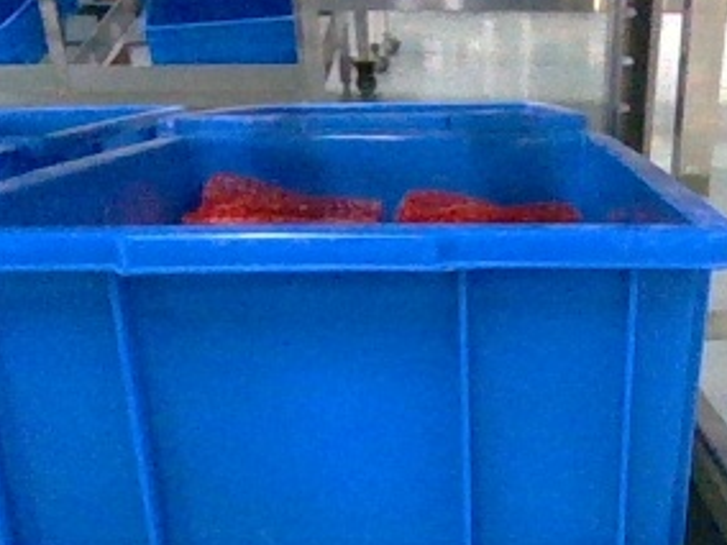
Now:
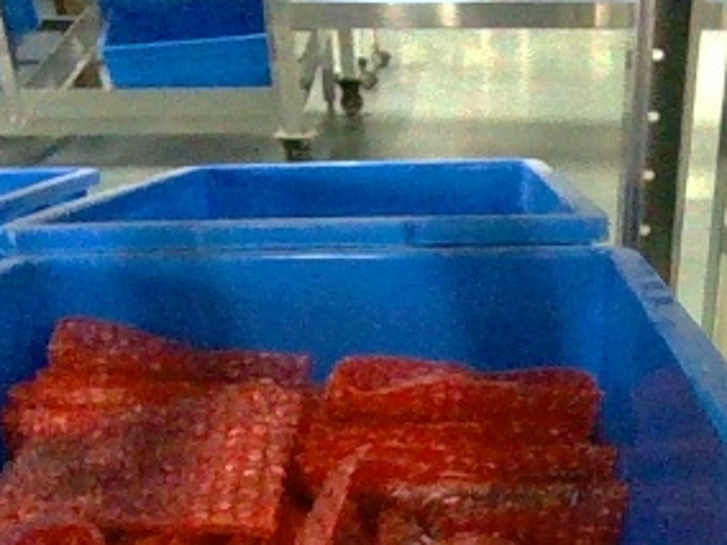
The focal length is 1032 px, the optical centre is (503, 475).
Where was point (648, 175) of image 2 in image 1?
[623, 105]
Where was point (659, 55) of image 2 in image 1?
[630, 11]
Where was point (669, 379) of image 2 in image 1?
[616, 176]
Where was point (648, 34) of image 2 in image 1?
out of view
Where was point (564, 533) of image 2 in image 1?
hidden
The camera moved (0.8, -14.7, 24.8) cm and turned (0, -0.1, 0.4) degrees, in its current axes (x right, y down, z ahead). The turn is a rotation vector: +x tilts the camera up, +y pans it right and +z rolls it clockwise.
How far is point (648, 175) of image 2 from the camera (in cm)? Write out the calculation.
In image 1: (623, 105)
Lens distortion: small
Corrected for the turn = (623, 105) rotated by (0, 0.1, -0.4) degrees = (622, 104)
Parallax in y = 104 - 175 = -71 px
Pixels from centre = 104 - 475 = -371 px
Depth = (focal length * move down - pixels from centre * move ahead) / parallax = (1032 * (-14.7) - (-371) * 24.8) / (-71) = (-15170.4 - (-9200.8)) / (-71) = -5969.6 / (-71) = 84.1 cm
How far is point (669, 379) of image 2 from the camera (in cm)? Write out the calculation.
In image 1: (616, 176)
Lens distortion: small
Corrected for the turn = (616, 176) rotated by (0, 0.1, -0.4) degrees = (616, 175)
Parallax in y = 175 - 379 = -204 px
Pixels from centre = 175 - 475 = -300 px
Depth = (focal length * move down - pixels from centre * move ahead) / parallax = (1032 * (-14.7) - (-300) * 24.8) / (-204) = (-15170.4 - (-7440)) / (-204) = -7730.4 / (-204) = 37.9 cm
